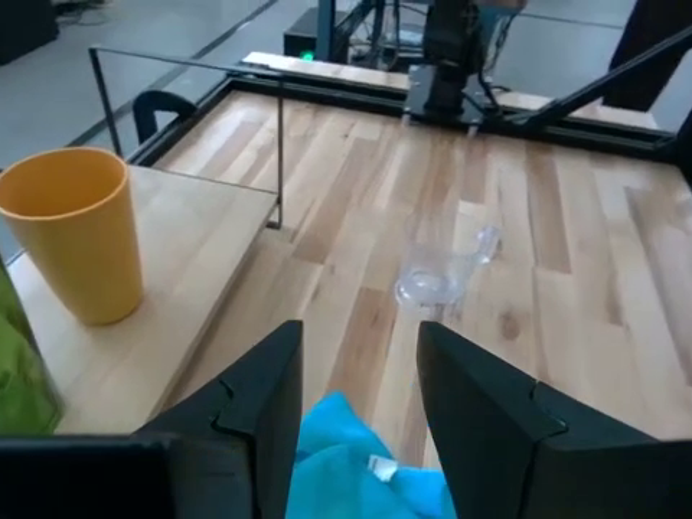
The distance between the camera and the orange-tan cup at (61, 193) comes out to 13.7 inches.
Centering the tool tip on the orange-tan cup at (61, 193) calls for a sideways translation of 8.3 inches left.
